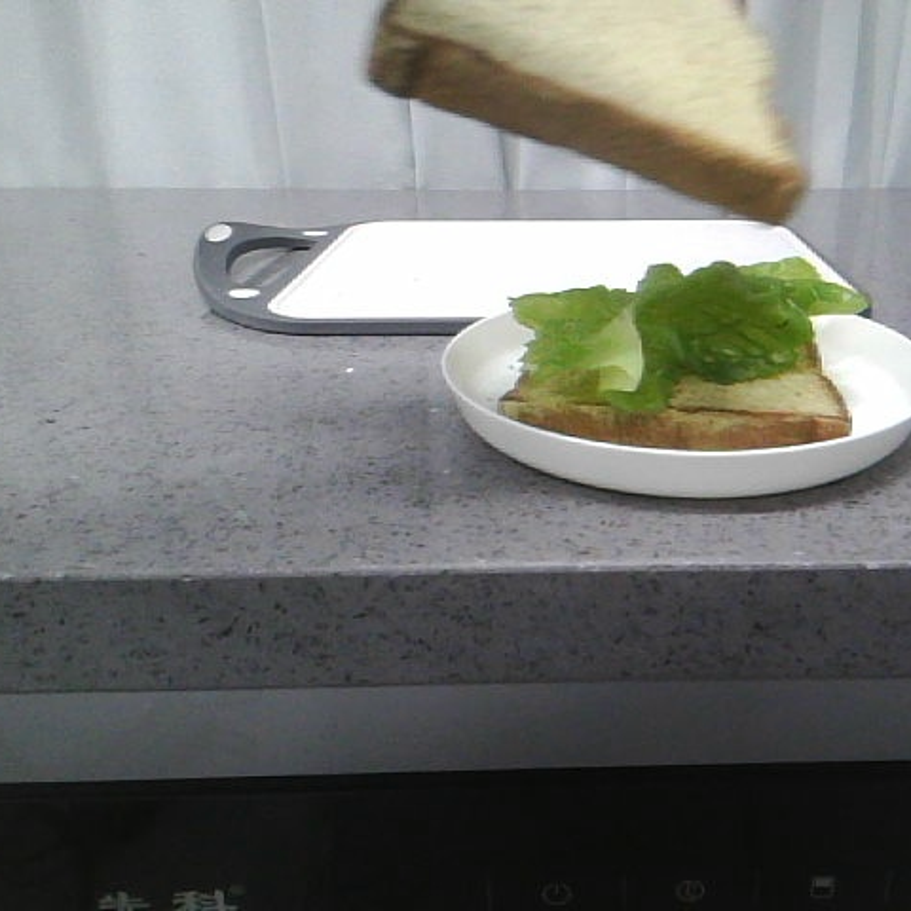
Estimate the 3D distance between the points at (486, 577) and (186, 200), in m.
0.729
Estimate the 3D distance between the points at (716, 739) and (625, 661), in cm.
6.1
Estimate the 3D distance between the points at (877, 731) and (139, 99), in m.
0.817
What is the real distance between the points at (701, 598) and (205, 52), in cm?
77.3
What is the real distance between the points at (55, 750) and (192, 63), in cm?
70.4
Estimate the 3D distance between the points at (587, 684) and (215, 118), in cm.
73.0
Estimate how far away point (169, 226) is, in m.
0.861
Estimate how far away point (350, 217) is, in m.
0.850
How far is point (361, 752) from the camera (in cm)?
30.8
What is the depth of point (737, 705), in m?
0.306
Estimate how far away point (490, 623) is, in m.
0.267
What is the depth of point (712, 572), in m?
0.262
